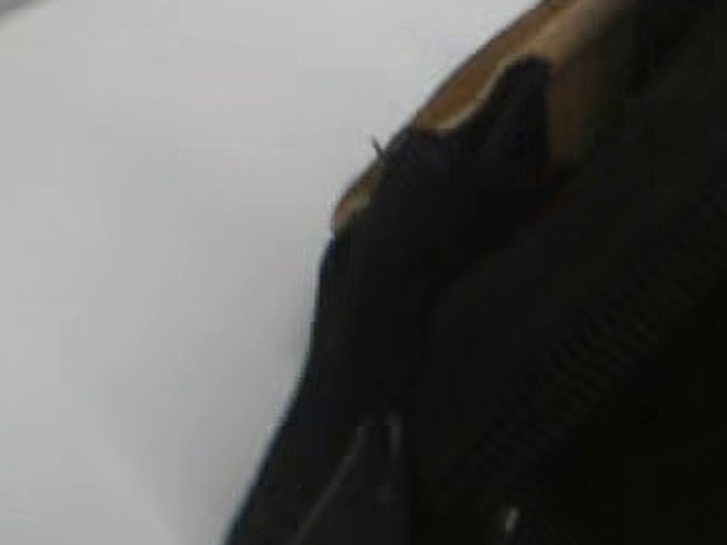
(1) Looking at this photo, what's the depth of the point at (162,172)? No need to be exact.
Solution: 39 centimetres
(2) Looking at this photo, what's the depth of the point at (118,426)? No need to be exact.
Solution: 32 centimetres
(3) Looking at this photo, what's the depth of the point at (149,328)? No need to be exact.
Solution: 34 centimetres
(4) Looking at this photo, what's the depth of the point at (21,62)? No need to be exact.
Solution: 44 centimetres
